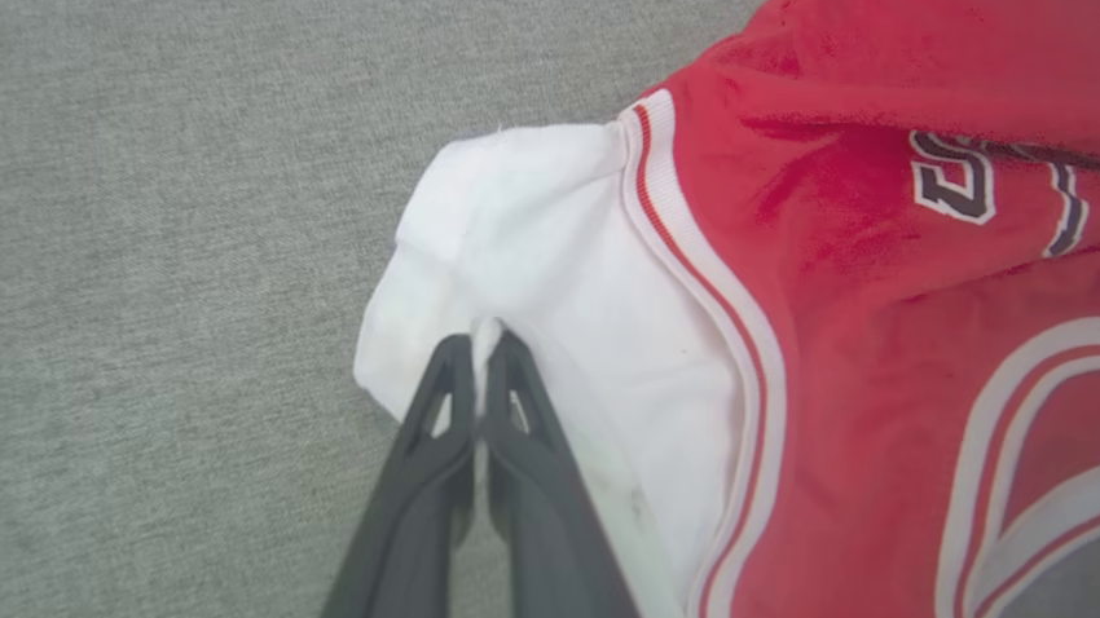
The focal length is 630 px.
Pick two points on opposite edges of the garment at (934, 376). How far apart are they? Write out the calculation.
True size ≈ 18.6 cm
Edges: (714, 45), (1058, 561)
Apparent size = √((1058 − 714)² + (561 − 45)²) = 620 px
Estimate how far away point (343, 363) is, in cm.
15.4
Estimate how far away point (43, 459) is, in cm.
13.7
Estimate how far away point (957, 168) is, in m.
0.189
